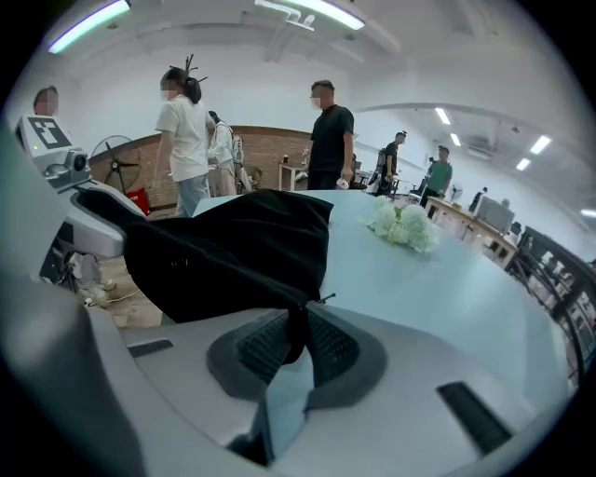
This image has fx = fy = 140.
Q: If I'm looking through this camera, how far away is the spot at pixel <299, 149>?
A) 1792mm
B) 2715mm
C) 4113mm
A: B) 2715mm
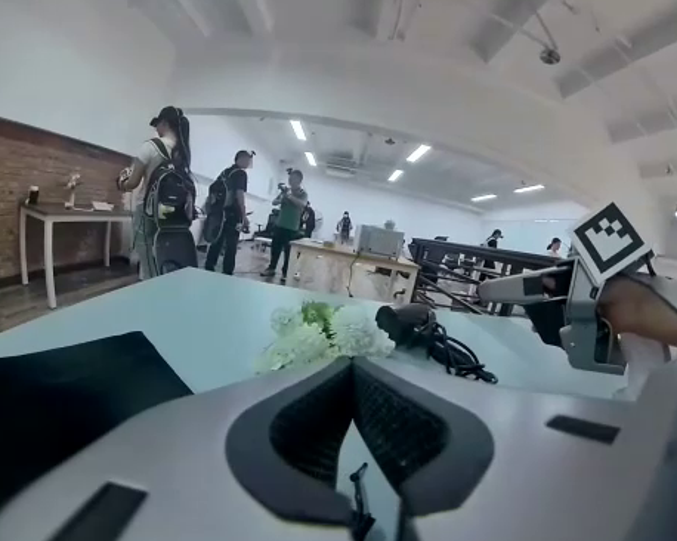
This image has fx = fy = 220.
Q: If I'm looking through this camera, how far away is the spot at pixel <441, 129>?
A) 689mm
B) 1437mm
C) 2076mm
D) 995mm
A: C) 2076mm
